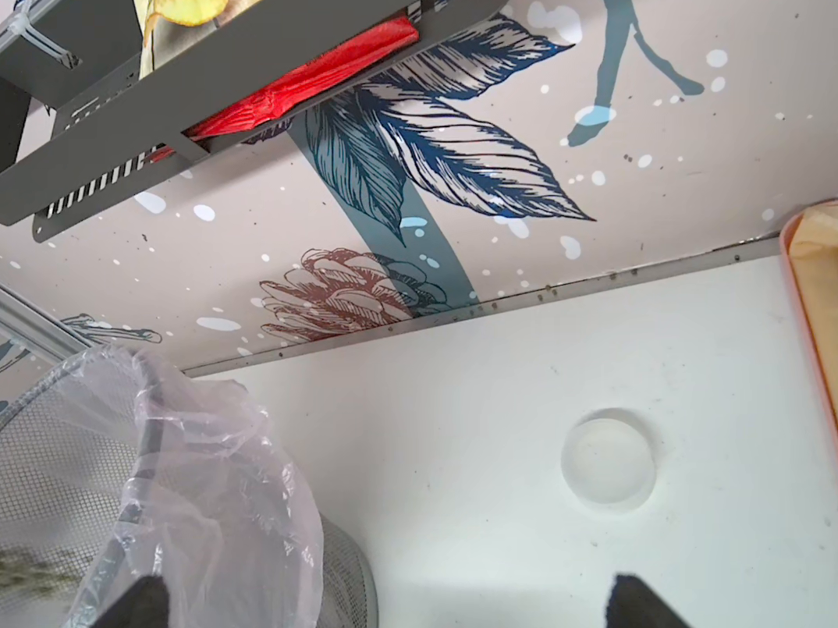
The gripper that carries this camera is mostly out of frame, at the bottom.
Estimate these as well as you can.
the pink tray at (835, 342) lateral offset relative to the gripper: right by 31.9 centimeters
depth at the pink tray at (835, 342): 37.4 centimeters
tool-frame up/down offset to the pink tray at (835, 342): down by 10.3 centimeters
